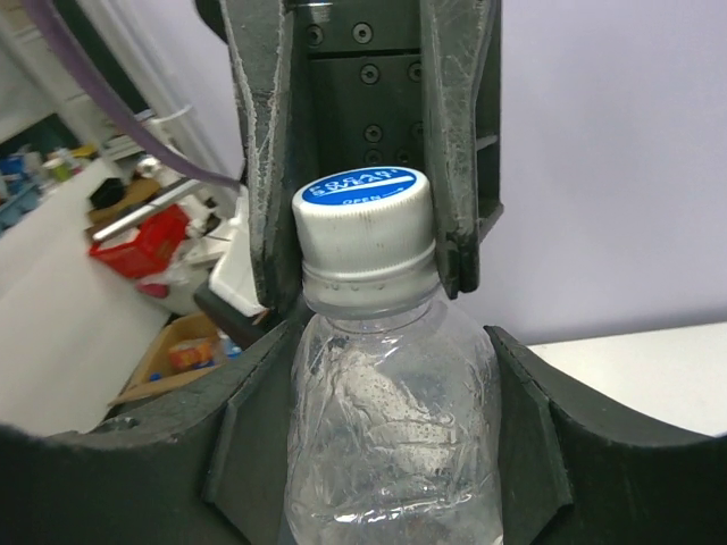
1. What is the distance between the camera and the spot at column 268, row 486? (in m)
0.11
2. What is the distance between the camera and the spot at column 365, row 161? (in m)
0.16
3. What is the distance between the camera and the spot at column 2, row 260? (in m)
2.16
